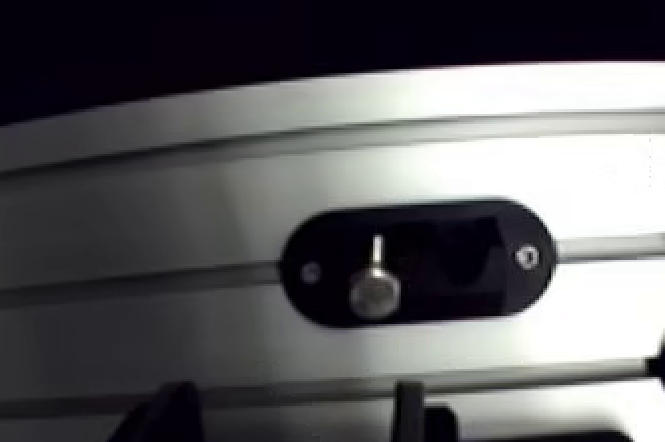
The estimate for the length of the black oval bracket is 0.10 m.
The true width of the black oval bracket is 0.04 m.
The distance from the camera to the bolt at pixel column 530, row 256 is 0.29 m.
